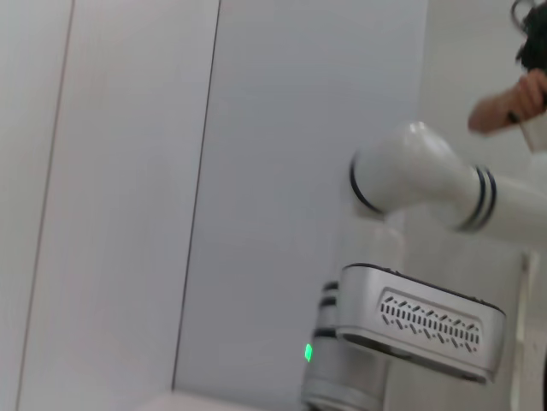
**Estimate depth: point <451, 108>. Report lengths in inches. No need to be exact. Leave out the unit.**
70

**Between point <448, 269> and point <147, 79>, what's closest to the camera?**
point <147, 79>

**whats closer to the camera point <283, 38> or point <437, 87>**
point <283, 38>

**distance camera point <263, 181>
Report lengths in inches. No need to be exact. Leave out the unit.**
37

**Straight-line distance, point <437, 87> to point <263, 181>? Report lengths in inches. No need to be exact. Leave out the unit.**
43

**What's the camera depth reading for point <33, 314>? Report lengths in inches. No need to be exact. Leave out the unit.**
24

**how far is point <283, 38> from point <448, 269> in real life
Report lengths in inches. No need to be exact. Leave out the unit.**
40

